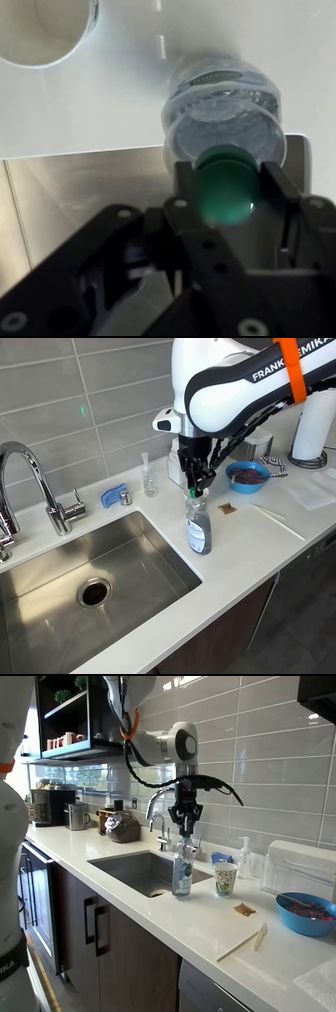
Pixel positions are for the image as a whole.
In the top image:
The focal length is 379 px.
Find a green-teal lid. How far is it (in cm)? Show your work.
Position in the image: (228, 186)
Edges: (223, 144), (229, 225)
Size in the image = sqrt((229 - 223)^2 + (225 - 144)^2) = 81 px
True size: about 3.6 cm
Distance from the camera = focal length * true size / size in the image = 379 * 3.6 / 81 = 16.8 cm
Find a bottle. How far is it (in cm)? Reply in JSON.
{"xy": [224, 119], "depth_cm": 19.9}
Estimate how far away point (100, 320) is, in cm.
9.7
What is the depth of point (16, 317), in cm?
7.9
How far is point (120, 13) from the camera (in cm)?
36.4
